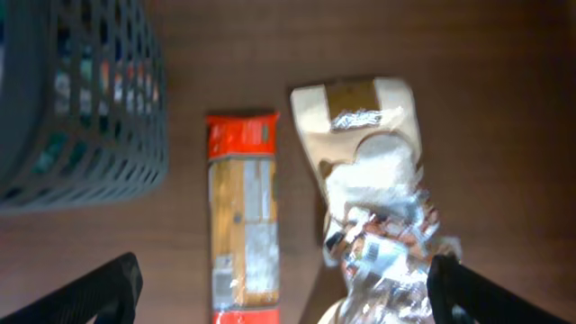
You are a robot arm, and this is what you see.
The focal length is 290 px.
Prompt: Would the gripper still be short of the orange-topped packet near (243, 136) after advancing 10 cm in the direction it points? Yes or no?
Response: Yes

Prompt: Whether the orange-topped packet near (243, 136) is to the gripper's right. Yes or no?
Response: No

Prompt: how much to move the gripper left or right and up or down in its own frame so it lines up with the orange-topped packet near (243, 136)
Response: Left by 5.5 cm / down by 5.5 cm

